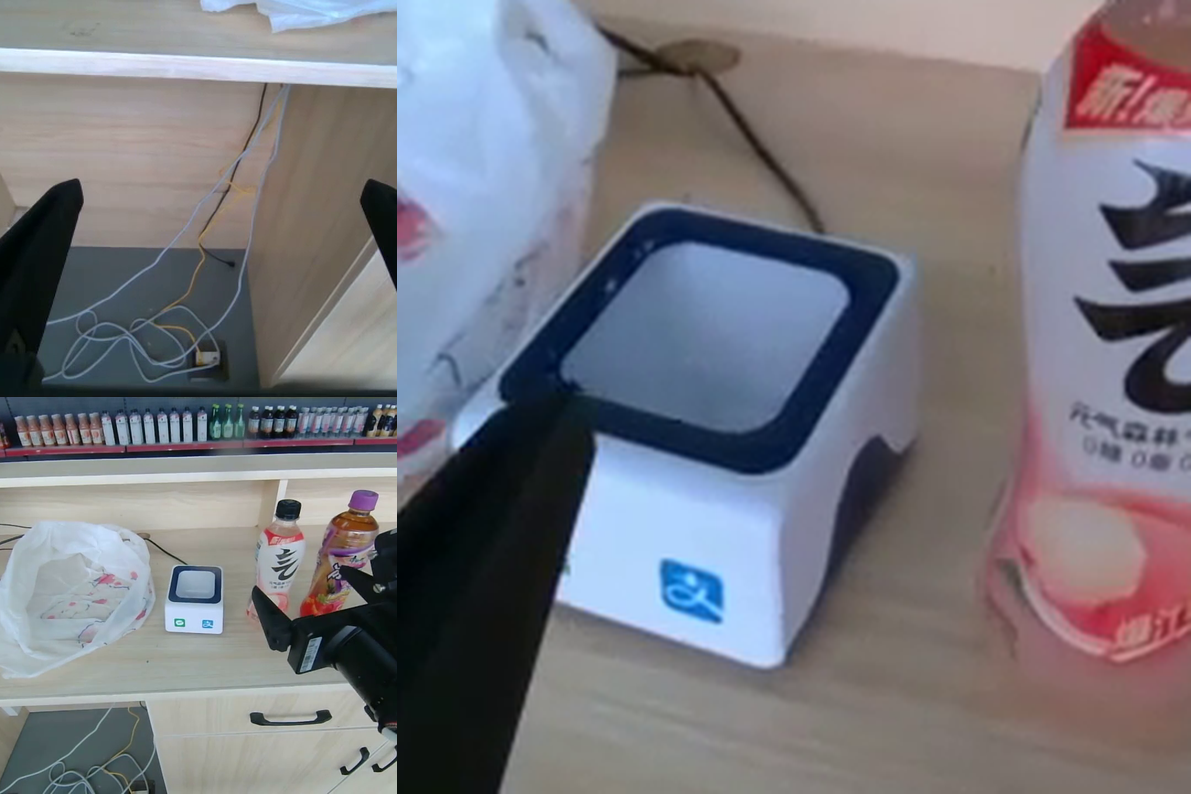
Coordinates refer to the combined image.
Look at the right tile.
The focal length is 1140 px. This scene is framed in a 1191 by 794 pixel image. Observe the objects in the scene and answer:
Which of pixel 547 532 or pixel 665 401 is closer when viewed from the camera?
pixel 547 532

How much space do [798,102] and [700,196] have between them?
9.1cm

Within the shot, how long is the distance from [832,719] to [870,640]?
2.7cm

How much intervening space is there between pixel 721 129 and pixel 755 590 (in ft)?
1.073

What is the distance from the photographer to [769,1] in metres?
0.625

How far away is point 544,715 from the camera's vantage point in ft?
1.002

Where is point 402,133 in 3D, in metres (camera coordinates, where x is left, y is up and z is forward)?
(0.161, 0.109, 0.509)

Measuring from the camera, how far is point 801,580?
0.991 ft

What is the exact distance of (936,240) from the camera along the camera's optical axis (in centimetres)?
47.5

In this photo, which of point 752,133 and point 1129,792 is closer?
point 1129,792

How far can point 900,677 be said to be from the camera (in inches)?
12.09

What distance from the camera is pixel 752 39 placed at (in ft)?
2.073

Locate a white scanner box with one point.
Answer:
(711,428)

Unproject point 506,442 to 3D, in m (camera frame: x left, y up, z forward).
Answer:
(0.026, -0.004, 0.111)

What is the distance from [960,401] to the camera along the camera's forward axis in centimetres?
39.5

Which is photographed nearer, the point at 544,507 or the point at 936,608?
the point at 544,507

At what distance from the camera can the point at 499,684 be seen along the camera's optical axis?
99mm

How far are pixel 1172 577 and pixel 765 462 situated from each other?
0.102m
